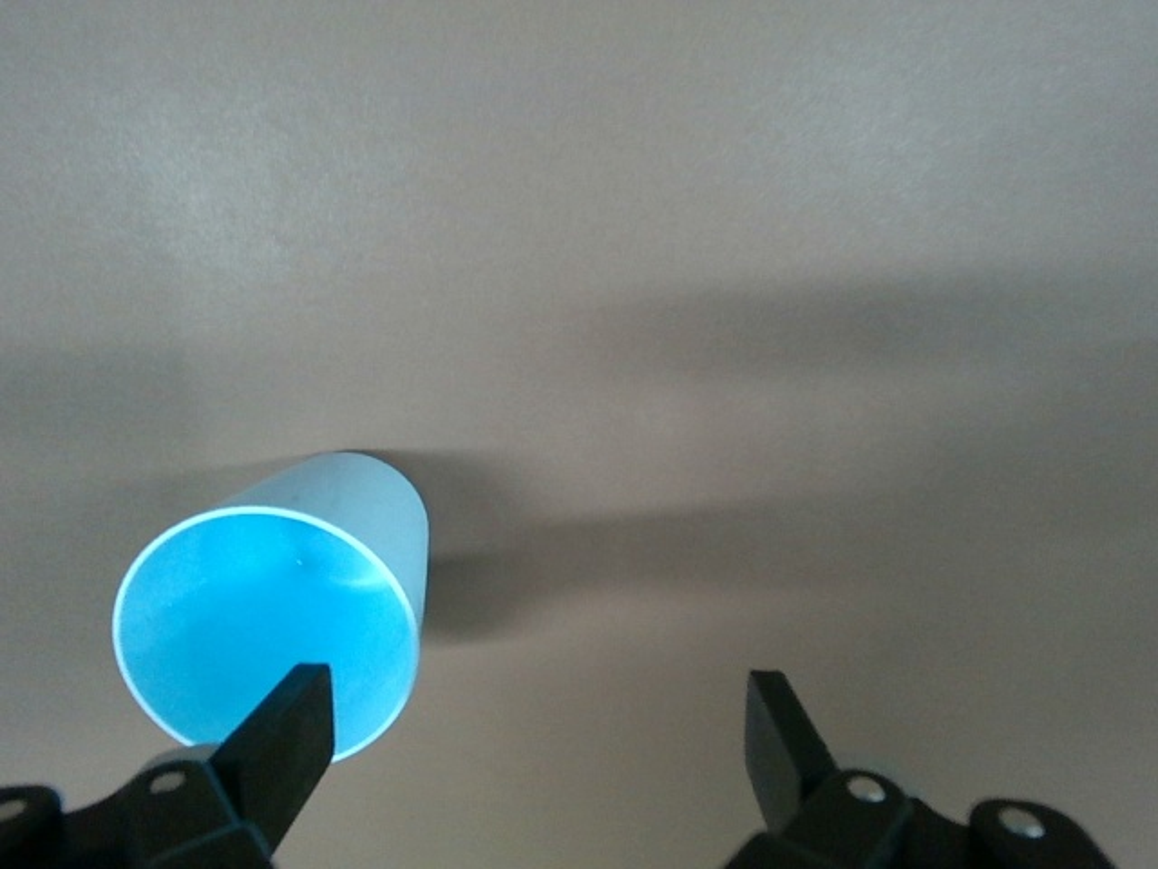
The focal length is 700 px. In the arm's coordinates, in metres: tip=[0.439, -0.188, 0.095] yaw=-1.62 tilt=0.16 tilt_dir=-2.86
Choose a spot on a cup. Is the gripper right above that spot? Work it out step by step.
Cup: pixel (299, 571)
Where the gripper would land: (542, 543)
Error right in the image: about -0.090 m
Error up in the image: about -0.005 m
Image right, in the arm's axes = (cos(yaw), sin(yaw)) = (cos(-1.62), sin(-1.62)) = (-0.049, -0.999)
Image up, in the arm's axes = (-sin(yaw), cos(yaw)) = (0.999, -0.049)
Move = error right * image right + error up * image up = -0.090 * (-0.049, -0.999) + (-0.005) * (0.999, -0.049) = (-0.001, 0.090) m
Goal = tip + move = (0.439, -0.188) + (-0.001, 0.090) = (0.438, -0.098) m
Distance to move = sqrt((-0.001)^2 + 0.090^2) = 0.090 m
Lined up (within 0.02 m)? 0.090 >= 0.02, so no
